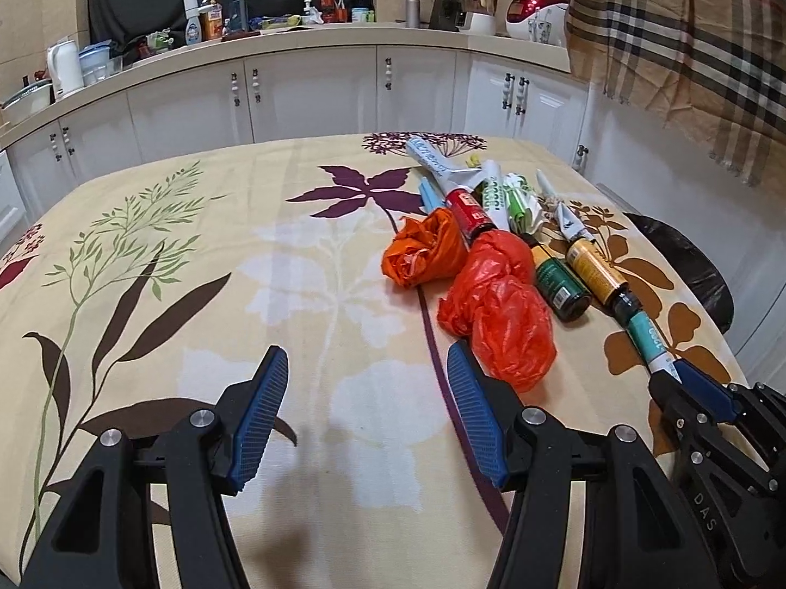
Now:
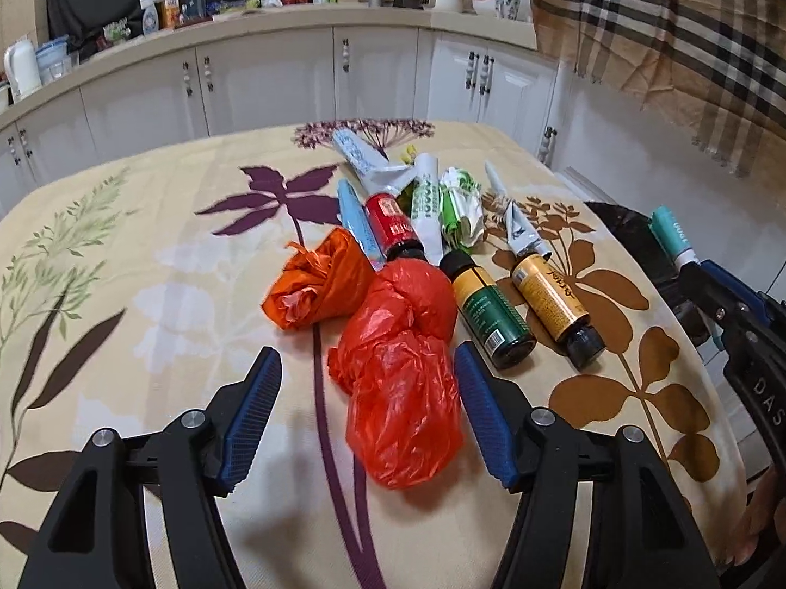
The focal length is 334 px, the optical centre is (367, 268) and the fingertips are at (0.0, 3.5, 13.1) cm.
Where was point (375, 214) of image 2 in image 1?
[457, 205]
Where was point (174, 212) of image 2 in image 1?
[263, 198]
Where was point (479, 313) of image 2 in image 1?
[548, 276]
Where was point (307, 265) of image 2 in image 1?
[419, 233]
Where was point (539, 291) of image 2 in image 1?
[589, 265]
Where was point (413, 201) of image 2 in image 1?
[484, 198]
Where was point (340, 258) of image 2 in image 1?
[445, 229]
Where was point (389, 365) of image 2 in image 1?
[502, 295]
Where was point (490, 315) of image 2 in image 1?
[557, 277]
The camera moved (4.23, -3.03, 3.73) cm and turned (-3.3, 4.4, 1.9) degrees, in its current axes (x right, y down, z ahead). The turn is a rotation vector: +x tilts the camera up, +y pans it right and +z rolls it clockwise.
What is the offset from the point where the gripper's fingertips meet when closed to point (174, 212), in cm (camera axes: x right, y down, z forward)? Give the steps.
In image 1: (263, 198)
Lens distortion: too large to triangulate
Depth ≈ 24.5 cm
Right of the camera ≈ -16.2 cm
Down from the camera ≈ -4.7 cm
From the fingertips = (right, down, depth) - fingertips = (-16.2, -4.7, 24.5) - (0.0, 3.5, 13.1) = (-16.2, -8.2, 11.4) cm
Would the fingertips close on that exact spot? no
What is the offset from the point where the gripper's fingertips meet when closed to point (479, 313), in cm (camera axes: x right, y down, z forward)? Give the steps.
In image 1: (548, 276)
Lens distortion: noticeable, but triangulation still works here
Without the rotation = (548, 276) rotated by (3.3, -4.4, -1.9) degrees = (516, 251)
Parallax in y = 251 - 313 = -62 px
Pixels from centre = 251 - 268 = -17 px
Depth = (focal length * move down - pixels from centre * move ahead) / parallax = (334 * (-3.03) - (-17) * 3.73) / (-62) = (-1012.02 - (-63.41)) / (-62) = -948.61 / (-62) = 15.3 cm
Right of the camera ≈ 5.4 cm
Down from the camera ≈ 2.2 cm
From the fingertips = (right, down, depth) - fingertips = (5.4, 2.2, 15.3) - (0.0, 3.5, 13.1) = (5.4, -1.3, 2.2) cm
Would the fingertips close on that exact spot? no
